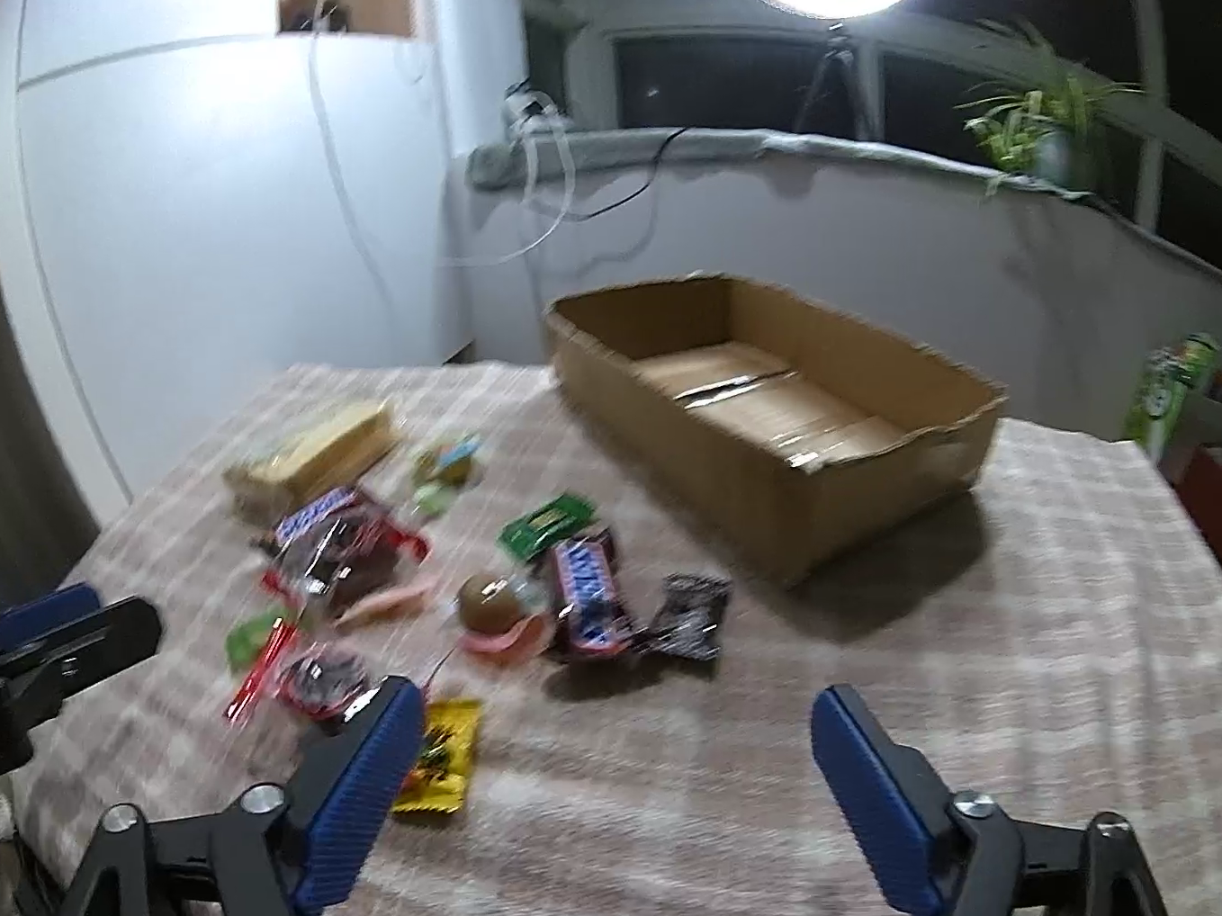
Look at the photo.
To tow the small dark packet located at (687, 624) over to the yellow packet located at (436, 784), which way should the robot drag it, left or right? left
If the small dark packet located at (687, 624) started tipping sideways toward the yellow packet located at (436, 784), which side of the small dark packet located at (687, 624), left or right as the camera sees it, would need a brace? left
